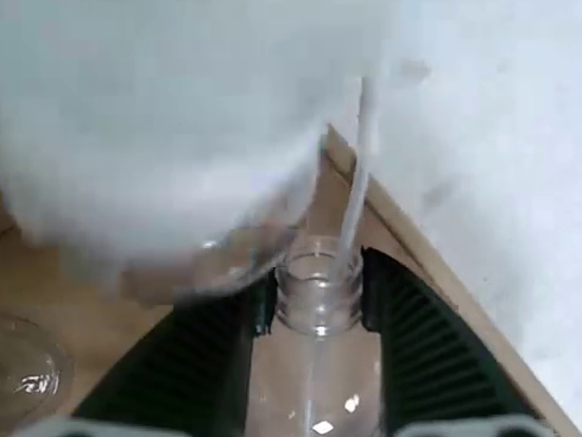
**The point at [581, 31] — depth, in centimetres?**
16.9 centimetres

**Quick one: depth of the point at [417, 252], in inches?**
7.0 inches

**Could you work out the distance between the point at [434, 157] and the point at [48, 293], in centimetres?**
13.1 centimetres

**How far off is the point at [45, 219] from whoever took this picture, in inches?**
6.6 inches

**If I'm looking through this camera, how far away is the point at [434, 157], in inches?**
6.9 inches

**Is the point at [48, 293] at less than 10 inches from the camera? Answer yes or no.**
yes

